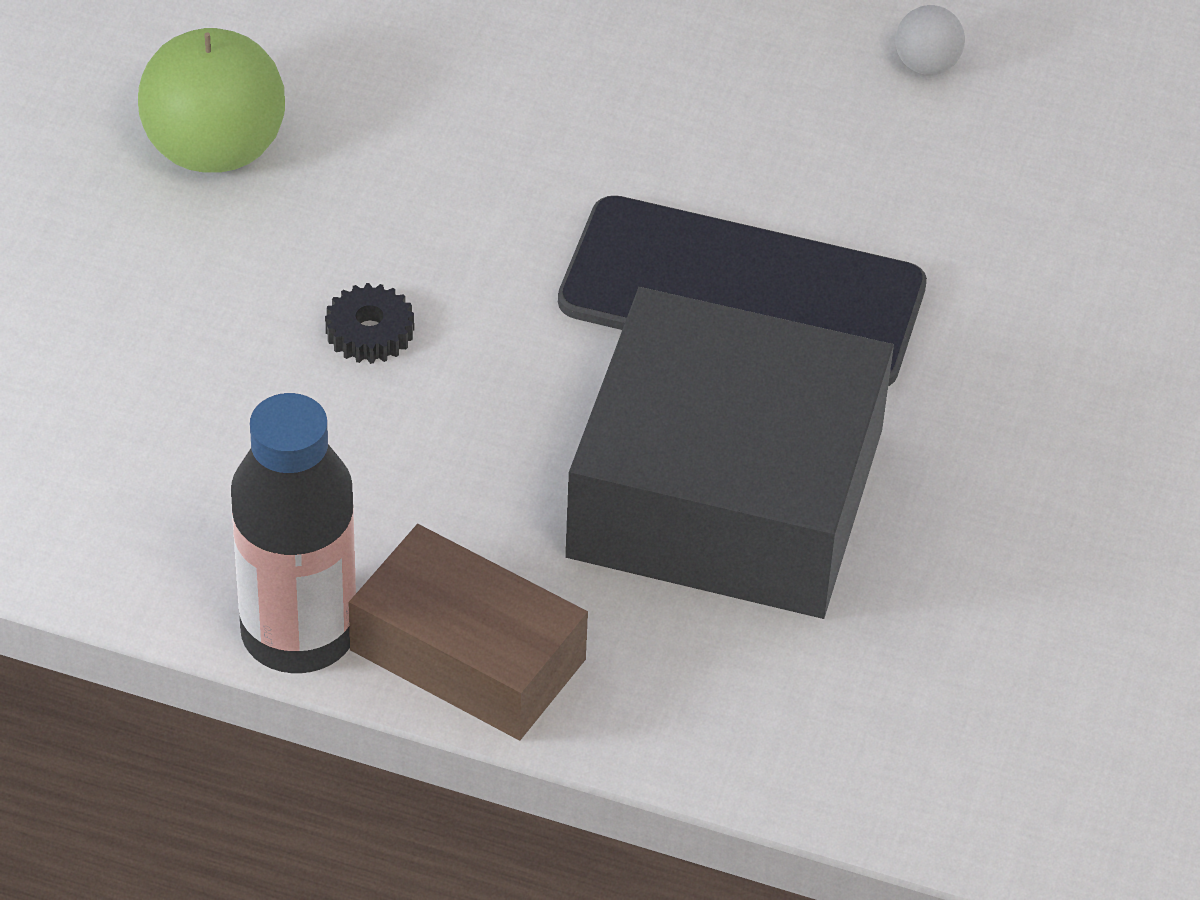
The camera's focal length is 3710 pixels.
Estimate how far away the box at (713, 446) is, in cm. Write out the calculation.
True span ≈ 12.0 cm
Endpoints: (589, 417), (865, 483)
Span in the image = √((865 − 589)² + (483 − 417)²) = 284 px
Depth = focal length × true span ÷ span in the image = 3710 × 12.0 ÷ 284 = 156.8 cm
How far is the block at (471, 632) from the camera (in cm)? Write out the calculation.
True span ≈ 9.1 cm
Endpoints: (369, 578), (566, 683)
Span in the image = √((566 − 369)² + (683 − 578)²) = 223 px
Depth = focal length × true span ÷ span in the image = 3710 × 9.1 ÷ 223 = 151.4 cm
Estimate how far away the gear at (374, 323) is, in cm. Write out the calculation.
True span ≈ 3.9 cm
Endpoints: (325, 323), (413, 323)
Span in the image = 413 − 325 = 88 px
Depth = focal length × true span ÷ span in the image = 3710 × 3.9 ÷ 88 = 164.4 cm
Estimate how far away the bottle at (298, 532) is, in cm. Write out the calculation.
True span ≈ 4.7 cm
Endpoints: (234, 535), (353, 530)
Span in the image = √((353 − 234)² + (535 − 530)²) = 119 px
Depth = focal length × true span ÷ span in the image = 3710 × 4.7 ÷ 119 = 146.5 cm
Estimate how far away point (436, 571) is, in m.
1.514
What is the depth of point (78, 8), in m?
1.773
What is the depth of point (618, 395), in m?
1.546
